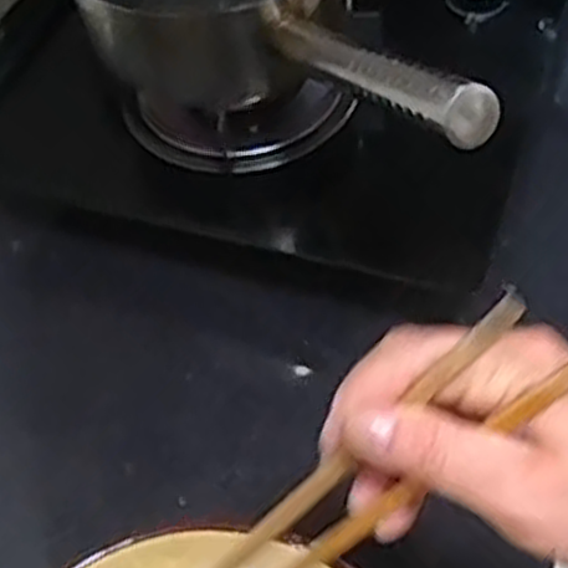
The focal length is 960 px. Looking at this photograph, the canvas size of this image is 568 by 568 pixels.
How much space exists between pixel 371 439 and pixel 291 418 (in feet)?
1.195

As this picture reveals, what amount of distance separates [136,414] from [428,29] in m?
0.419

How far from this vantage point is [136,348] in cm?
71.5

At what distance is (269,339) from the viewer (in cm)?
71.5

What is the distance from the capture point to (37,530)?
2.111 feet

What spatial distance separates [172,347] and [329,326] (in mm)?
117

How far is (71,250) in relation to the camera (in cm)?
76.4

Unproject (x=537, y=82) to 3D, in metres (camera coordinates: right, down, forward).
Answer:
(0.231, -0.184, 0.855)

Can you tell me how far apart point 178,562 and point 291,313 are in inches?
12.59

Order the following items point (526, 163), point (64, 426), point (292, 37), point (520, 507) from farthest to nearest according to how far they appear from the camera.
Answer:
point (526, 163) → point (64, 426) → point (292, 37) → point (520, 507)

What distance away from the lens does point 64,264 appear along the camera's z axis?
2.495 feet

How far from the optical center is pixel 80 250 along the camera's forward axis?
763mm

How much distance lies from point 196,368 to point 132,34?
0.778 feet

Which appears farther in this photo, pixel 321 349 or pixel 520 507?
pixel 321 349

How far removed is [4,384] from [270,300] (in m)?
0.203

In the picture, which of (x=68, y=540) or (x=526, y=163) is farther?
(x=526, y=163)

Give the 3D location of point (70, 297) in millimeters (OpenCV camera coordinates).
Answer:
(-162, 10, 747)

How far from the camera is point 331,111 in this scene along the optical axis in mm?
693

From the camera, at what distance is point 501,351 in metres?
0.303

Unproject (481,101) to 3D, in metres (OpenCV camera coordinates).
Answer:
(0.094, -0.087, 0.451)

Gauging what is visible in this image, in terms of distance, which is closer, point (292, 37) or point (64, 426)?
point (292, 37)

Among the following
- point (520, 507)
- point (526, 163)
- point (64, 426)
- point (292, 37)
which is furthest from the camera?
point (526, 163)

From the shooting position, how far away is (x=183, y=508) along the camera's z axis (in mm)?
643
